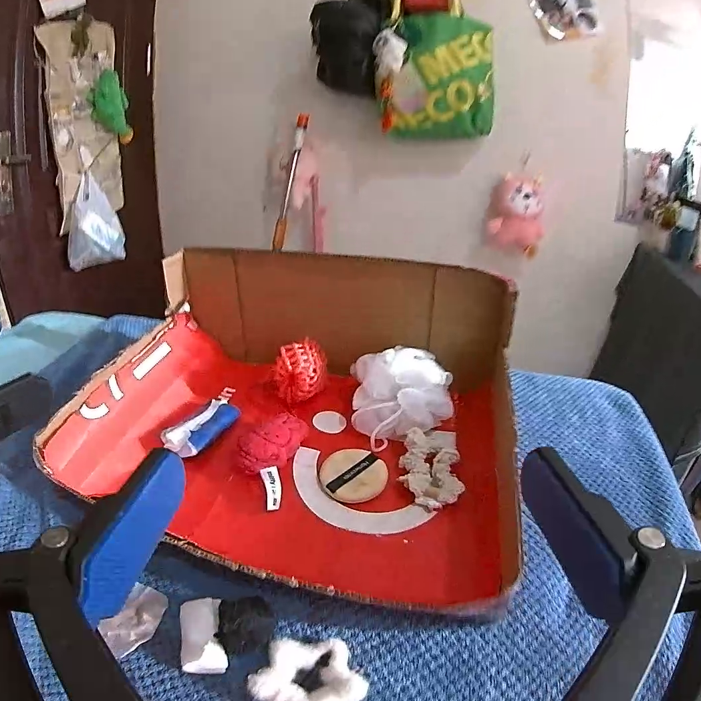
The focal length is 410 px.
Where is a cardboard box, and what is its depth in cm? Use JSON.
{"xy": [255, 302], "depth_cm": 43.1}
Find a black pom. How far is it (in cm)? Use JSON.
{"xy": [248, 622], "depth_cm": 18.2}
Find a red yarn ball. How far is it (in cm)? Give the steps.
Pixel: (300, 371)
Edges: (290, 344), (309, 398)
Size in the image = sqrt((309 - 290)^2 + (398 - 344)^2) = 57 px
True size ≈ 5.4 cm
Distance from the camera = focal length * true size / size in the image = 410 * 5.4 / 57 = 38.8 cm
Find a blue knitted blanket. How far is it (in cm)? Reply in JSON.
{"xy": [441, 676], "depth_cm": 17.3}
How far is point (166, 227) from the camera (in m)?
1.586
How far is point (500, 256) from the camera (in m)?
1.249
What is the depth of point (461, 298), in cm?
37.4
